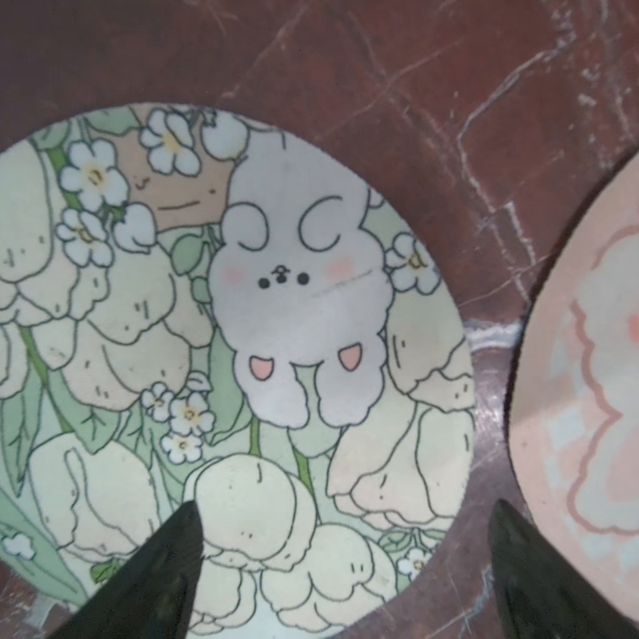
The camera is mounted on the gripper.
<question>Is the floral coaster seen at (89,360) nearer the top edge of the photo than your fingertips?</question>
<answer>yes</answer>
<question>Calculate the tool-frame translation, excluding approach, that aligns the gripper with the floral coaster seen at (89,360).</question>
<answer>left: 8.0 cm and up: 2.6 cm</answer>
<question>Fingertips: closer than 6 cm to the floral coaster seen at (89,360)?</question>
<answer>no</answer>
